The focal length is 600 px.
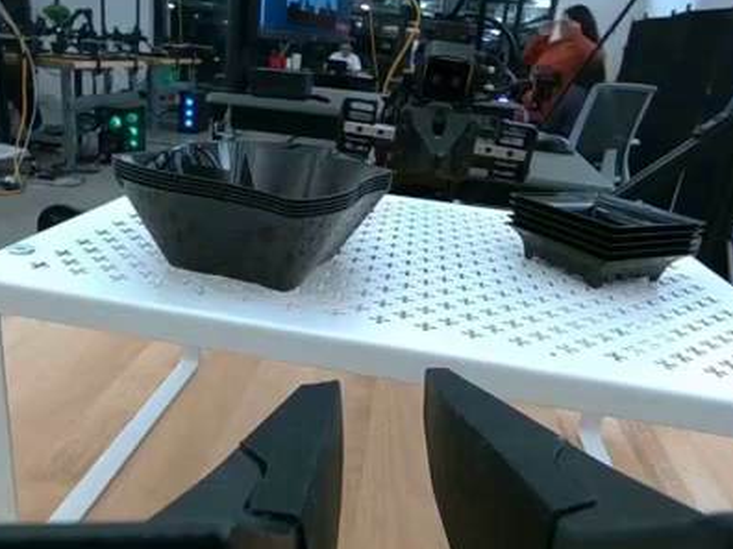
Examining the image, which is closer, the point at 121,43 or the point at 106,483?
the point at 106,483

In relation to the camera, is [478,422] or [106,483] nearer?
[478,422]

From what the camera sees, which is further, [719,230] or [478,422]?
[719,230]

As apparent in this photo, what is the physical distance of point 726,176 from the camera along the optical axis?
74.8cm

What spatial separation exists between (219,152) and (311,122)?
907mm

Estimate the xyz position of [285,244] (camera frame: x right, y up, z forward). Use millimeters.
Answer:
(-34, 12, 250)

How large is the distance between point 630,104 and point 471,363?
326.3 cm

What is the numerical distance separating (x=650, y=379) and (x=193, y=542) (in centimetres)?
23.1

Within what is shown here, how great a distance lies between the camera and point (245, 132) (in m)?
1.256

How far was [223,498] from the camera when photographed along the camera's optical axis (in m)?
0.061

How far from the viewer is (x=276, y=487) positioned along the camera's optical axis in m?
0.064

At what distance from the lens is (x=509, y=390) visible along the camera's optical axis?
23.2 cm

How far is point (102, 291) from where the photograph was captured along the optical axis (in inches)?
9.55

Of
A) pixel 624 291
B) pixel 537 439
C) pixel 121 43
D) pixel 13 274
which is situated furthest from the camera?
pixel 121 43

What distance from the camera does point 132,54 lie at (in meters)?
3.754

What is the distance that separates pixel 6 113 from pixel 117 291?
4.386 metres

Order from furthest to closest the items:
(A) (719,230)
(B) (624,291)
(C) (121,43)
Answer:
(C) (121,43)
(A) (719,230)
(B) (624,291)

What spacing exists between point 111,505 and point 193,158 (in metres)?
0.200

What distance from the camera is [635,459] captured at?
425 millimetres

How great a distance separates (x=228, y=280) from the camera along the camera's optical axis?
0.886ft

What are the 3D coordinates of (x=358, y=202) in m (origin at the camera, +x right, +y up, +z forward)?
(-0.004, 0.032, 0.264)

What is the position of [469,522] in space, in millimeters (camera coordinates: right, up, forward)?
(14, -34, 83)

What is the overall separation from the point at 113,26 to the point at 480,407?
439.5cm
